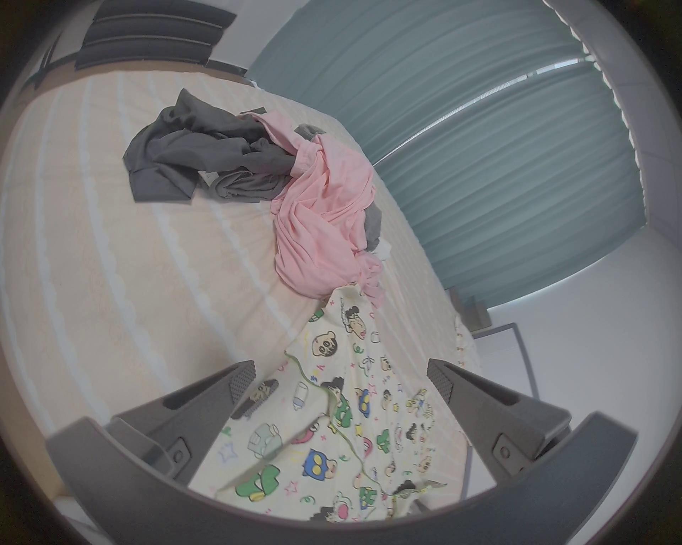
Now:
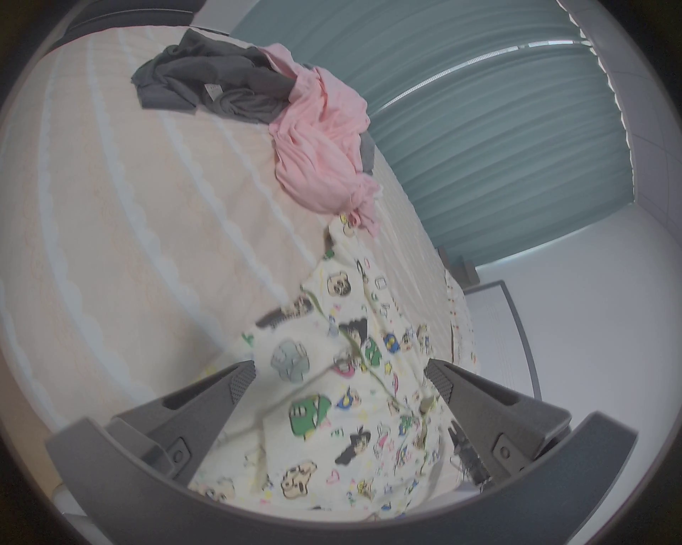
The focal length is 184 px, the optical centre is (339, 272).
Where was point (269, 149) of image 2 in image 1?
[270, 234]
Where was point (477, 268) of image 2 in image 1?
[490, 310]
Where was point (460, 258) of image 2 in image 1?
[472, 299]
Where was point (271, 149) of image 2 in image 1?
[271, 234]
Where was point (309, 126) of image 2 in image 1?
[309, 211]
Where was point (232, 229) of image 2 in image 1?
[230, 341]
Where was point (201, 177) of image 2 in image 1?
[198, 287]
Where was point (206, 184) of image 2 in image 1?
[204, 295]
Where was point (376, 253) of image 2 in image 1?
[378, 324]
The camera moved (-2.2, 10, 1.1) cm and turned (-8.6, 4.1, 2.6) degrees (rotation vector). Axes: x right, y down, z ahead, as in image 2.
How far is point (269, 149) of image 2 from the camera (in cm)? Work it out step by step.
Match in image 1: (270, 234)
Lens distortion: too large to triangulate
Depth ≈ 24.9 cm
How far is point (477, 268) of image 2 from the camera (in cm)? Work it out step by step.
Match in image 1: (490, 310)
Lens distortion: too large to triangulate
Depth ≈ 153.9 cm
